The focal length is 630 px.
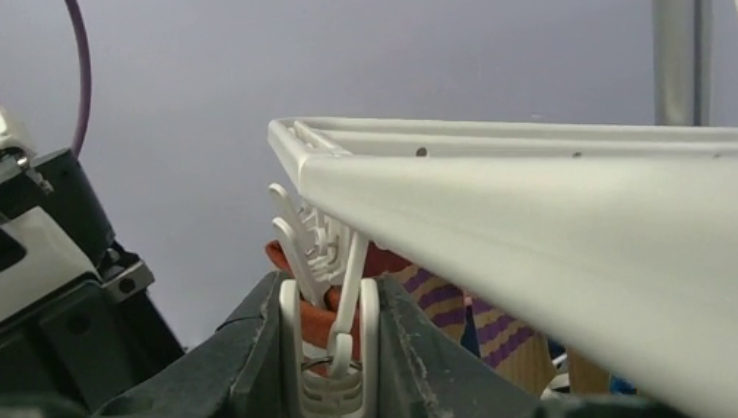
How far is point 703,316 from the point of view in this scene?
0.06 meters

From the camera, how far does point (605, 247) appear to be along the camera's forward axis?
0.236 ft

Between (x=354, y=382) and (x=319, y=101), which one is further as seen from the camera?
(x=319, y=101)

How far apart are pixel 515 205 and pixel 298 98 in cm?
77.9

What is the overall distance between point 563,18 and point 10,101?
2.449ft

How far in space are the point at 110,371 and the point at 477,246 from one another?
0.18 m

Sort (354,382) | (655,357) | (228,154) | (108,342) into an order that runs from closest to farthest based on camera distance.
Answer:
(655,357) < (354,382) < (108,342) < (228,154)

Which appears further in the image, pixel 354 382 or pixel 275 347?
pixel 354 382

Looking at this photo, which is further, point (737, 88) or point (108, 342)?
point (737, 88)

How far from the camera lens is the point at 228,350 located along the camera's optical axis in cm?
9.3

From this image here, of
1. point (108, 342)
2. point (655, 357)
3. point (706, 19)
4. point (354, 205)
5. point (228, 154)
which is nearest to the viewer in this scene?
point (655, 357)

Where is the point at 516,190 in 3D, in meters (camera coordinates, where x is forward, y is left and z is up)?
(0.083, -0.019, 0.002)

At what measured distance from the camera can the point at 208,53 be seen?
818 mm

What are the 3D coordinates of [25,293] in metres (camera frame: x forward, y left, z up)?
(0.233, 0.131, -0.032)

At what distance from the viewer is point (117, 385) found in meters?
0.23

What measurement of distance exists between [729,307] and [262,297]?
0.08 m

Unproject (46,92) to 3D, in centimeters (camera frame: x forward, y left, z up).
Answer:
(84.5, 44.6, 16.0)

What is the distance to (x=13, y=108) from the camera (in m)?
0.85

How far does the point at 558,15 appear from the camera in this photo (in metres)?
0.79

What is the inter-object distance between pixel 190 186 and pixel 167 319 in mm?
239

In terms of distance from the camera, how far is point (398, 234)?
9.8 cm

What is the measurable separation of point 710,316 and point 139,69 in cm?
86.1

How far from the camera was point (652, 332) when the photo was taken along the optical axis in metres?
0.07
